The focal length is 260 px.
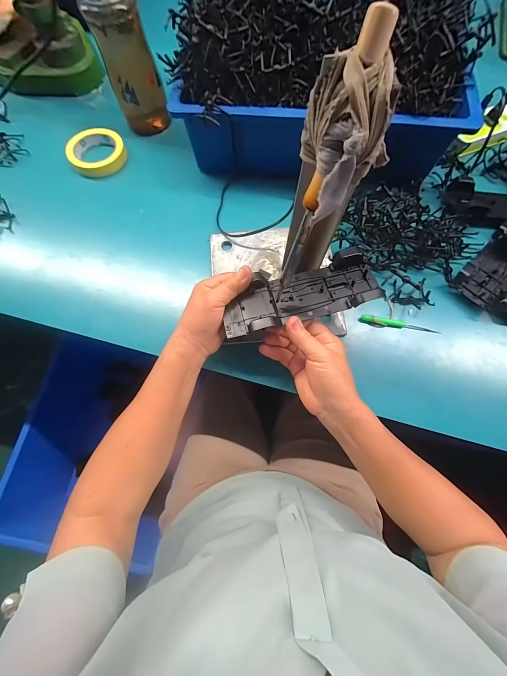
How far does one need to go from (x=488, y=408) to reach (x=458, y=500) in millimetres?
148

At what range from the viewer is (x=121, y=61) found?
419 millimetres

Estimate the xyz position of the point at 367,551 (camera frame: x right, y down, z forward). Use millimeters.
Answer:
(104, 195, 236)

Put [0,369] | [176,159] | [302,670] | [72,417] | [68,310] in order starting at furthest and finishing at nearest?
[0,369]
[72,417]
[176,159]
[68,310]
[302,670]

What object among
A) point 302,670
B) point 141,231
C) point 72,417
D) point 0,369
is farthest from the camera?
point 0,369

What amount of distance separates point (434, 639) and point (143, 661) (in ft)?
0.61

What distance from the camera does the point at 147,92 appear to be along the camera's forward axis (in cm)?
45.5

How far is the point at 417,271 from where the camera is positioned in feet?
1.33

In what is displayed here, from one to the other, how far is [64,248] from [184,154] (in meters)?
0.29

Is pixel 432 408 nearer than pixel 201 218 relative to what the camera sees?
Yes

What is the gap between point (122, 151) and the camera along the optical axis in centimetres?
49.4

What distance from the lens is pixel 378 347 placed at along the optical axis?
0.38 meters

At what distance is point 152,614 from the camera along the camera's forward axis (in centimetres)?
20.2

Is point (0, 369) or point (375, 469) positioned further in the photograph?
point (0, 369)

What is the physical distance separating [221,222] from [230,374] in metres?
0.26

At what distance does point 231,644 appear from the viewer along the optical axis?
174 mm

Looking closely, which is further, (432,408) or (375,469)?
(432,408)

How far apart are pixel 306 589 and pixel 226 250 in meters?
0.42

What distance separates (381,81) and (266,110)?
27.5 centimetres

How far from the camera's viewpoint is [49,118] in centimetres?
53.6

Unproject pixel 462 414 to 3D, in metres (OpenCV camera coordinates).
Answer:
(0.285, 0.105, 0.353)

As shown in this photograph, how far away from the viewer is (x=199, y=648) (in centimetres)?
17.0

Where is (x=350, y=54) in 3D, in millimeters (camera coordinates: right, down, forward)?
(64, -188, 171)
